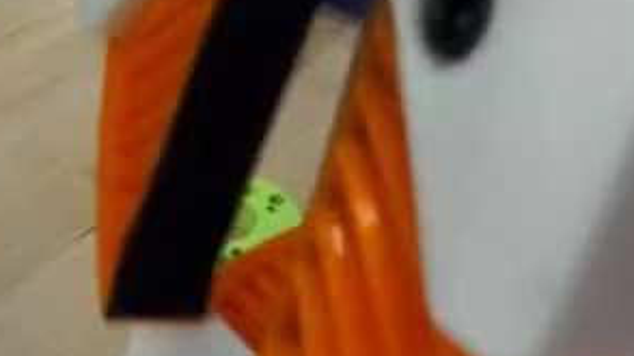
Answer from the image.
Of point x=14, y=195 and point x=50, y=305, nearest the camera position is point x=50, y=305.
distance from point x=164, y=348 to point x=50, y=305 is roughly thirty centimetres
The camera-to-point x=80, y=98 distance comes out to fifty-six centimetres.
